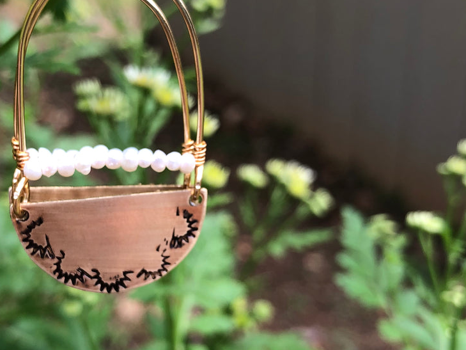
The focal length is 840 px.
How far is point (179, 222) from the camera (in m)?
0.117
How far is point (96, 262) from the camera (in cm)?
11.6
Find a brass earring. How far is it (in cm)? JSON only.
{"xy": [107, 213], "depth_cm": 11.2}
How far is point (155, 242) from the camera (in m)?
0.116
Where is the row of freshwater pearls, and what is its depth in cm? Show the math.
Position in the image: (103, 160)
Endpoints: (23, 165), (194, 160)
Size in pixels = sqrt((194 - 23)^2 + (165 - 160)^2) = 171 px
True size ≈ 2.3 cm
Distance = focal length * true size / size in pixels = 840 * 2.3 / 171 = 11.3 cm
